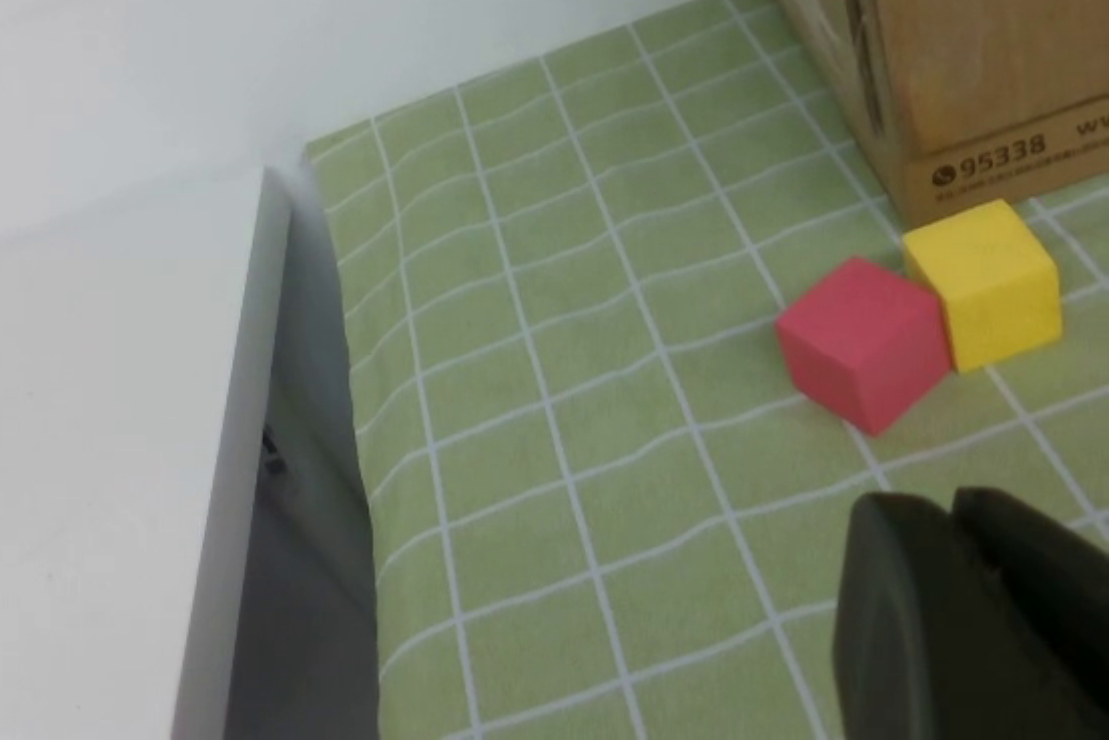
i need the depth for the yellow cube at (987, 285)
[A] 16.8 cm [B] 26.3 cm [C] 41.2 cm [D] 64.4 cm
C

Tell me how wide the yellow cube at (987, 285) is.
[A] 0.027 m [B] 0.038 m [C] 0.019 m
B

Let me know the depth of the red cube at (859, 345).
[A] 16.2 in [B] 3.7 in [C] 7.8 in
A

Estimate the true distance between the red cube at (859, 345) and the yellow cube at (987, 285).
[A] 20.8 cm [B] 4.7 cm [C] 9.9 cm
B

